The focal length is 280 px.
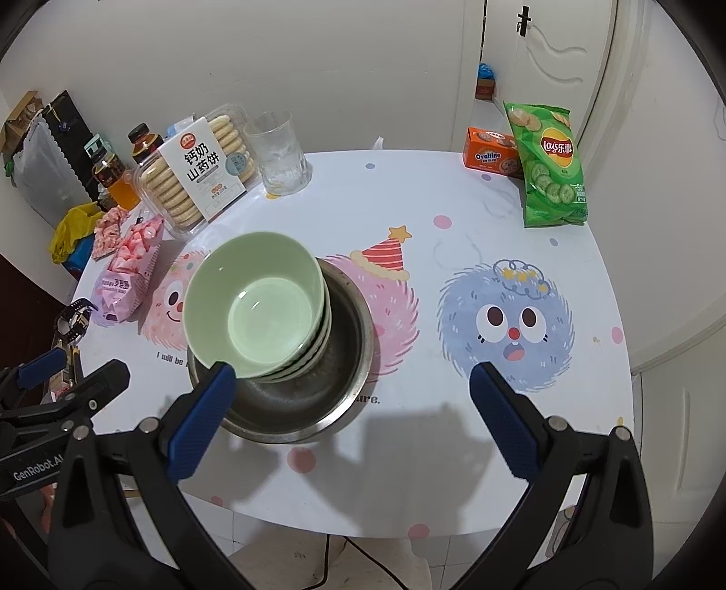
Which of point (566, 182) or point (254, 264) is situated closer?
point (254, 264)

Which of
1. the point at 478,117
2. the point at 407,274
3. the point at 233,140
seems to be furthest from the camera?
the point at 478,117

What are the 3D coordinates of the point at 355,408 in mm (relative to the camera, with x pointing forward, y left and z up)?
(257, -5, -122)

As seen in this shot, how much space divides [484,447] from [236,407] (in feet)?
0.816

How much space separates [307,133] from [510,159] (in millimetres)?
869

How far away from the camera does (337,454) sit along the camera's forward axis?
236mm

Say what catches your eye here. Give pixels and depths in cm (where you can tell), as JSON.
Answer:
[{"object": "counter", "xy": [454, 191], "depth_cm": 38.1}, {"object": "biscuit box", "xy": [200, 170], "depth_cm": 35.1}, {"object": "chip bag", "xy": [547, 166], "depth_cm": 28.6}, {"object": "glass", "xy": [279, 154]}]

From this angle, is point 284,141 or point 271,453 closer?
point 271,453

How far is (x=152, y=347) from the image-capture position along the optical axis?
30.8 centimetres

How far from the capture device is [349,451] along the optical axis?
23.6 centimetres

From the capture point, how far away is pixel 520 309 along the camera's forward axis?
0.932ft

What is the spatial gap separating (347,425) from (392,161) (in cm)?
39.0

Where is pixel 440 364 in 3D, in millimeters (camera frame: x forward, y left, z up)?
(269, -92, -81)

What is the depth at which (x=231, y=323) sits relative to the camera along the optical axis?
0.776ft

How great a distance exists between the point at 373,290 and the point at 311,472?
20.9cm

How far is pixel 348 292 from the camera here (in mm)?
257

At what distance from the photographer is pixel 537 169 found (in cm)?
29.5

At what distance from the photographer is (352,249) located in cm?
34.7
